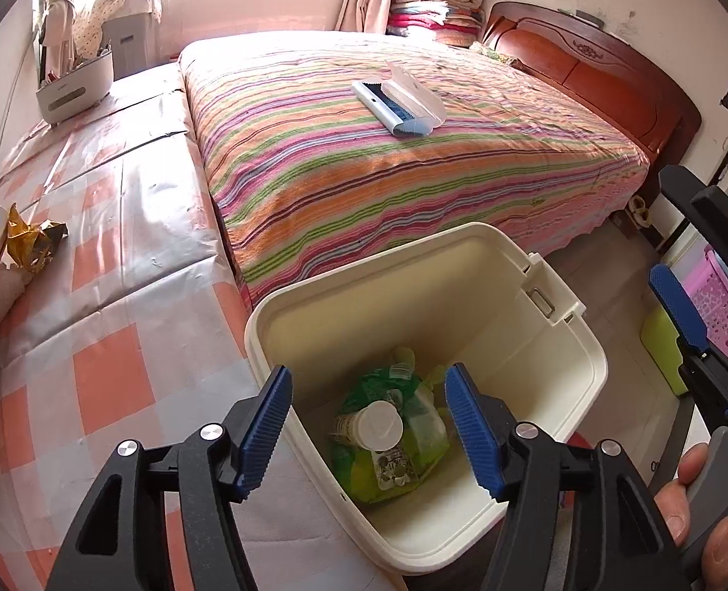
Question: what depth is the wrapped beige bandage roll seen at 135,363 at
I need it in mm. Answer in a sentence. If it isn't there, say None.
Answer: None

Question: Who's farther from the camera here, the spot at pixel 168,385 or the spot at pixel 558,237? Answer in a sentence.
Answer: The spot at pixel 558,237 lies farther out.

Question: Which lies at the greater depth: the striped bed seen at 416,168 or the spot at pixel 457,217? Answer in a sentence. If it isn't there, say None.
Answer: The spot at pixel 457,217 lies farther out.

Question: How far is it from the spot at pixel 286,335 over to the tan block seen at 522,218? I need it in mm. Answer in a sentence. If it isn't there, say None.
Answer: None

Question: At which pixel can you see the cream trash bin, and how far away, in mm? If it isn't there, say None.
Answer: 586,347, 194 mm

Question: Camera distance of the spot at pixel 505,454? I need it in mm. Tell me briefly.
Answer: Roughly 68 mm.

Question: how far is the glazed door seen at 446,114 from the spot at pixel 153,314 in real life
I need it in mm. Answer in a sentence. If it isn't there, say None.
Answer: None

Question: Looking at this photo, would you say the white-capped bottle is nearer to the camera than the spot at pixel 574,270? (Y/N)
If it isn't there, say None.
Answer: Y

